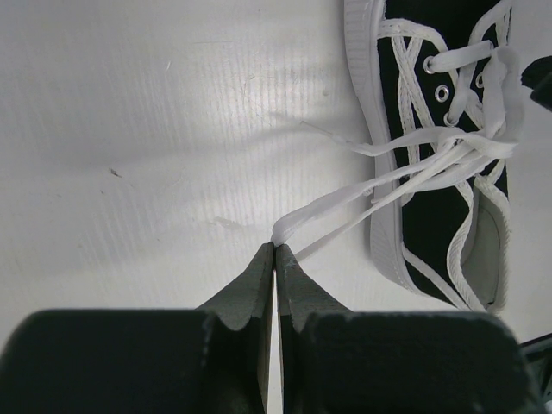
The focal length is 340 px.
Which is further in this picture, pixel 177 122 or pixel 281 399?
pixel 177 122

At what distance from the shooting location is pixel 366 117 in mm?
212

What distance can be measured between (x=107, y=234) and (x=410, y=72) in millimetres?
193

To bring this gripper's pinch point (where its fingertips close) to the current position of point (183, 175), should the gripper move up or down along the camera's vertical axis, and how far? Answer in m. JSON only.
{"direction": "up", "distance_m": 0.039}

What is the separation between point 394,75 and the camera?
0.571 feet

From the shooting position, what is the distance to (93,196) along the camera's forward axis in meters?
0.19

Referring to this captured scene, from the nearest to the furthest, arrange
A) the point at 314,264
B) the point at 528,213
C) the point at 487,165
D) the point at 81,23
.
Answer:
the point at 81,23 < the point at 487,165 < the point at 314,264 < the point at 528,213

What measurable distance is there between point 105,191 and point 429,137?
0.18 metres

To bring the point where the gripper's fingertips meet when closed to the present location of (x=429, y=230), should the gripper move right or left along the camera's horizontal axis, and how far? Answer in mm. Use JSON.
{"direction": "right", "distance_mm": 92}

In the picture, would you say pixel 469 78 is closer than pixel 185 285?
Yes

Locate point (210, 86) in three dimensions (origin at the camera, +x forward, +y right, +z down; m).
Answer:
(0.189, -0.038, -0.070)

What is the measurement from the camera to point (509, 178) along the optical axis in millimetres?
288

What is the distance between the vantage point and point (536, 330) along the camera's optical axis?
0.40 m

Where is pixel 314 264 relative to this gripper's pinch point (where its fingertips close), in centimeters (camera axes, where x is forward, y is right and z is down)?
(11.1, 2.9, 2.3)

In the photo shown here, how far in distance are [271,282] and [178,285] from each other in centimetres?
14.5

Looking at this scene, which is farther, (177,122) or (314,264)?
(314,264)

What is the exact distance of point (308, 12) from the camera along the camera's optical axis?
7.44 inches

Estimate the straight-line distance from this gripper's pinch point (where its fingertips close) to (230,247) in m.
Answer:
0.09

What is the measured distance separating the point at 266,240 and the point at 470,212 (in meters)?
0.13

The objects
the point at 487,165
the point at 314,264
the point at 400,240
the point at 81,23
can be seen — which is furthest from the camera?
the point at 314,264

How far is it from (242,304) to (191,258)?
0.505 feet

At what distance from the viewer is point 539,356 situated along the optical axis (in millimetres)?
423

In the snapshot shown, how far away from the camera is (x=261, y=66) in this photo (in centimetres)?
19.3

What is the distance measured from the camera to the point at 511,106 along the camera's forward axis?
0.540 ft

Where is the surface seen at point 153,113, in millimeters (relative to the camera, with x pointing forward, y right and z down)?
(185, -69, -54)

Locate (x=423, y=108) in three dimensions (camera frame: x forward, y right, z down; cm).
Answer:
(17.3, 7.5, -5.4)

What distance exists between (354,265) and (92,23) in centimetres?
23.0
